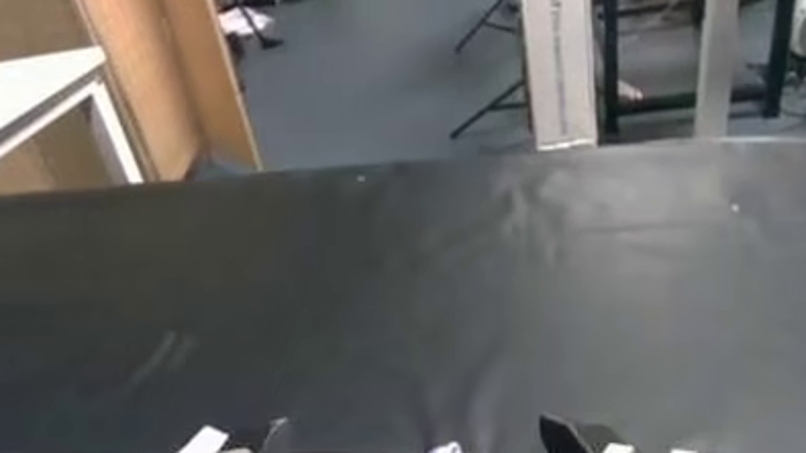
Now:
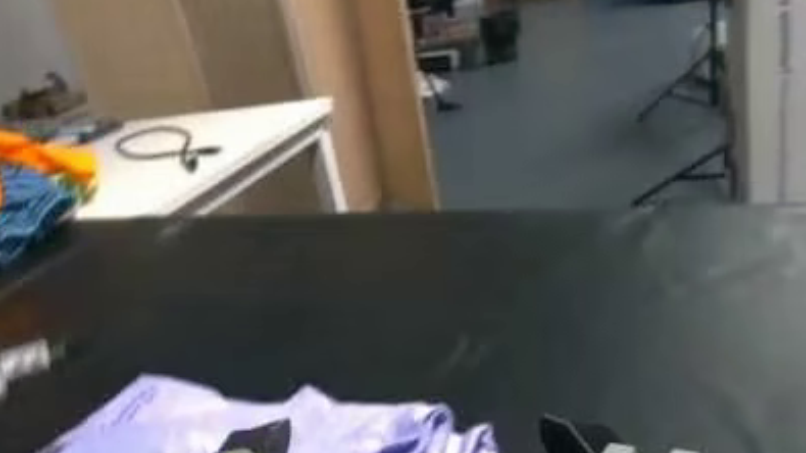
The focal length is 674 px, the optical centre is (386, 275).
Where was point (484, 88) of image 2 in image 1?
[308, 22]
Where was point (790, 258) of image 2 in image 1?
[506, 214]
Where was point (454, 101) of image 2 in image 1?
[277, 37]
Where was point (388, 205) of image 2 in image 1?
[206, 155]
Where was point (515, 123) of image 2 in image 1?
[338, 58]
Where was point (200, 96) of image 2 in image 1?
out of view
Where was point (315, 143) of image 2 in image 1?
[88, 99]
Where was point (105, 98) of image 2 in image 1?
out of view
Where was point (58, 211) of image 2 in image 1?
out of view
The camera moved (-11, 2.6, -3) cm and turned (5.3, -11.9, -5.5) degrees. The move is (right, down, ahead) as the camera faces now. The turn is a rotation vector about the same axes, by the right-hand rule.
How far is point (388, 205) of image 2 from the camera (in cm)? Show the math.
Same point in image 1: (206, 155)
Lens distortion: small
Without the rotation = (206, 155) rotated by (-5.3, 11.9, 5.5) degrees = (360, 212)
Parallax in x = 360 - 388 = -28 px
Pixels from centre = 360 - 386 = -26 px
Depth = (focal length * move right - pixels from centre * move ahead) / parallax = (674 * (-11) - (-26) * (-3)) / (-28) = (-7414 - 78) / (-28) = -7492 / (-28) = 267.6 cm
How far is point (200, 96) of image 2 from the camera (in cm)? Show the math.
Same point in image 1: out of view, so can't triangulate
Depth ≈ 243.8 cm
